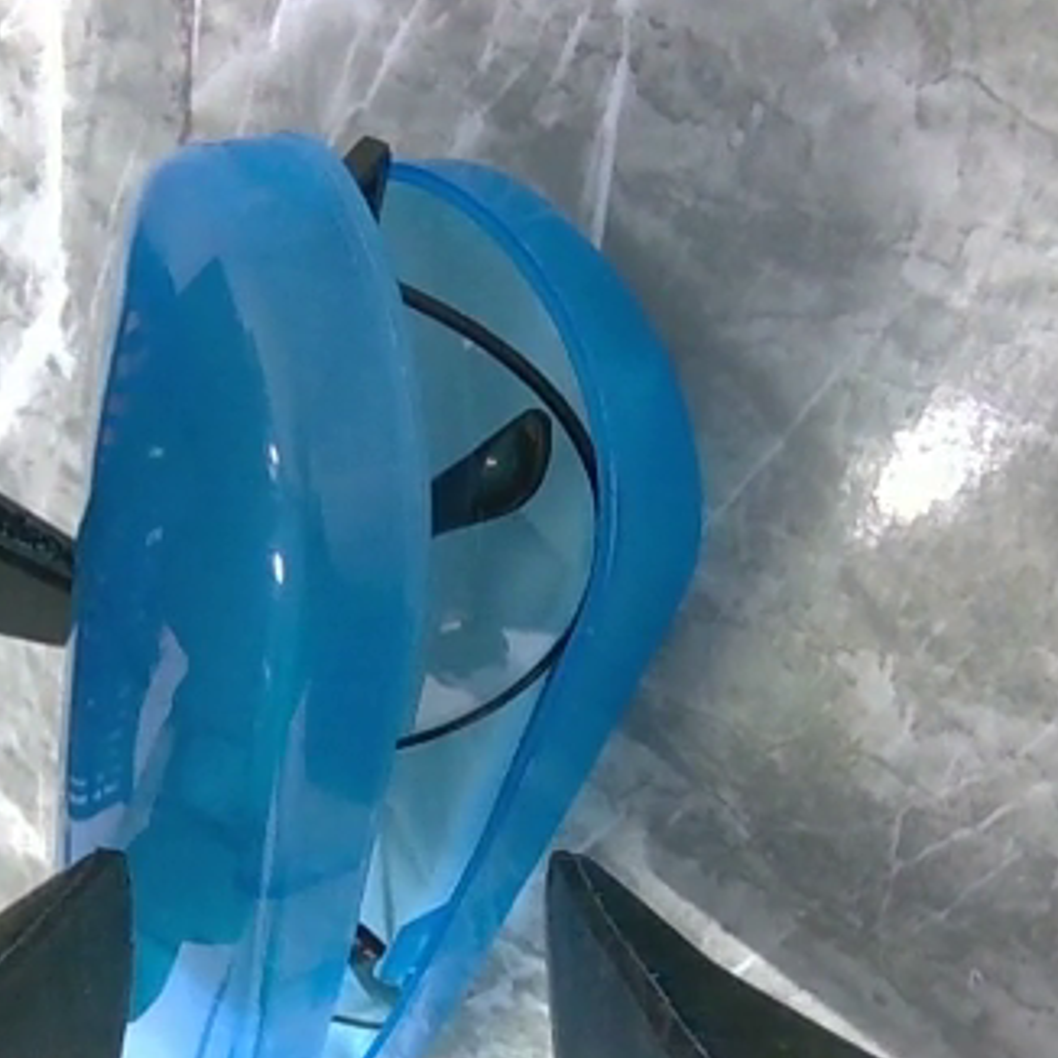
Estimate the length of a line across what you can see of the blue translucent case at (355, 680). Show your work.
True span ≈ 6.1 cm
Edge pixels: (76, 634), (614, 724)
Apparent span = √((614 - 76)² + (724 - 634)²) = 545 px
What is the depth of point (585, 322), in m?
0.120
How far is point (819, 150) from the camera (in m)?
0.111
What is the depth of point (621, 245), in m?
0.130
